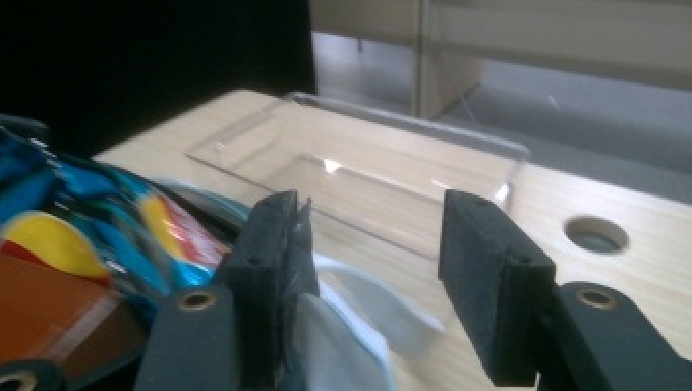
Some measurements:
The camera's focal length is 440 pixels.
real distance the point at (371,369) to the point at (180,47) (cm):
143.5
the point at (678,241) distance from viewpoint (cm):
37.1
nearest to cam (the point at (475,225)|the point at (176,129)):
point at (475,225)
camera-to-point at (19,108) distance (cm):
110.9
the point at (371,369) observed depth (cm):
16.1
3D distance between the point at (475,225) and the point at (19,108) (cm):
136.5
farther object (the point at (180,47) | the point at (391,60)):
point at (391,60)
